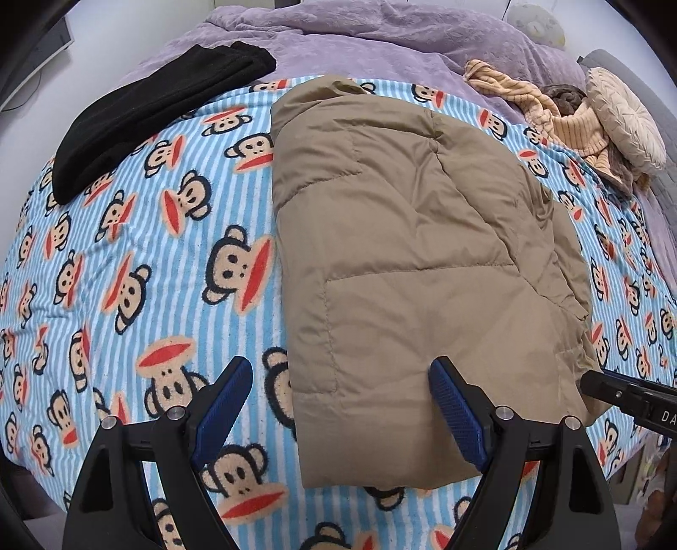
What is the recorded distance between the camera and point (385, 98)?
0.609 feet

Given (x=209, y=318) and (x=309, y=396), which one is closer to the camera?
(x=309, y=396)

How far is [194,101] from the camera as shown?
310mm

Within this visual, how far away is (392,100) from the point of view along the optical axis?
18.5 cm

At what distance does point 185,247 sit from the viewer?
0.240m

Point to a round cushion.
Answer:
(626, 118)

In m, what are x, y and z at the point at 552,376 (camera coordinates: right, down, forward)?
(0.129, 0.054, 0.114)

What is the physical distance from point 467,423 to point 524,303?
103 mm

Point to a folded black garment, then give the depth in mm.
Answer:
[156,110], 276 mm

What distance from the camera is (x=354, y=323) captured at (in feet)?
0.431

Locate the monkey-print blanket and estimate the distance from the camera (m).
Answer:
(126,253), 0.231 m

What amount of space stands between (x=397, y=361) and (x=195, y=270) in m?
0.215

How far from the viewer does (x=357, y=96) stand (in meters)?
0.189

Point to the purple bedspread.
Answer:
[360,38]

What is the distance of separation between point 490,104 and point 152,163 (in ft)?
2.458

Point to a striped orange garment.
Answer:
(550,114)

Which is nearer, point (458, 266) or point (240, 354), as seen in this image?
point (458, 266)

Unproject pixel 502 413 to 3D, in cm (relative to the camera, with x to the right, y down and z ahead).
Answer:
(5.4, 4.2, 6.8)

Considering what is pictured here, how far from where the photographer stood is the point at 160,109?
0.279 meters

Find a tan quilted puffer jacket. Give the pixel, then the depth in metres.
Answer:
(405, 236), 0.147 metres

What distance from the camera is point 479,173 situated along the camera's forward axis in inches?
6.46

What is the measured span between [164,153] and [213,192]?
0.143 metres

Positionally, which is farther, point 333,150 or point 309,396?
point 333,150
